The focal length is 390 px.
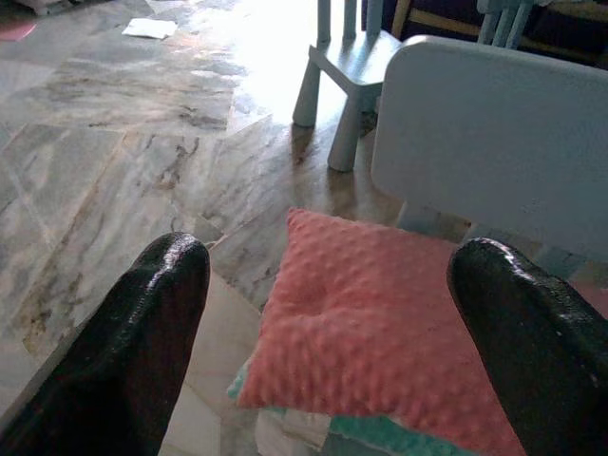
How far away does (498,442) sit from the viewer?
343mm

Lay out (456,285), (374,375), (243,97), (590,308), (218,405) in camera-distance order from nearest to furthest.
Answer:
1. (590,308)
2. (456,285)
3. (374,375)
4. (218,405)
5. (243,97)

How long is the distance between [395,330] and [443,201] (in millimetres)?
182

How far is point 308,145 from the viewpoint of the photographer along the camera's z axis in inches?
50.47

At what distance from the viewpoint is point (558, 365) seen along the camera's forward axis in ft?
0.210

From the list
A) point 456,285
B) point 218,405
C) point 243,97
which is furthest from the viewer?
point 243,97

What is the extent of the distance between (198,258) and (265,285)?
84.3 centimetres

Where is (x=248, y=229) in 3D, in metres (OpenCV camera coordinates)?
(-0.153, -0.002, 1.030)

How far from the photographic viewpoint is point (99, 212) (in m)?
1.026

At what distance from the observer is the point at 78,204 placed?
1036 millimetres

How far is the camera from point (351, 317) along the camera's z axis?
39.1 cm

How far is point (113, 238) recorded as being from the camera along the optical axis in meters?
0.976

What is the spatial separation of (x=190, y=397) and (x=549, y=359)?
31.49 inches

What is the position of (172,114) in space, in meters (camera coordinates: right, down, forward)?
(-0.457, -0.396, 1.324)

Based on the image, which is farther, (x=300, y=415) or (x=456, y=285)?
(x=300, y=415)

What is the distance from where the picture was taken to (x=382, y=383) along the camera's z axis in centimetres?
35.8

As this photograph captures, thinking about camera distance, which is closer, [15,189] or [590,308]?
[590,308]

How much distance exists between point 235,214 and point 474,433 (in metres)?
0.825

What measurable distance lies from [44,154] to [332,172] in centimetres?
86.0

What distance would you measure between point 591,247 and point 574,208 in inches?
2.34

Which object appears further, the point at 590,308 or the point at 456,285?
the point at 456,285

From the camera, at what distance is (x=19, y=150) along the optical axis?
114.6 cm

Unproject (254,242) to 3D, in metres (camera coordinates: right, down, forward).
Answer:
(-0.134, 0.032, 1.003)
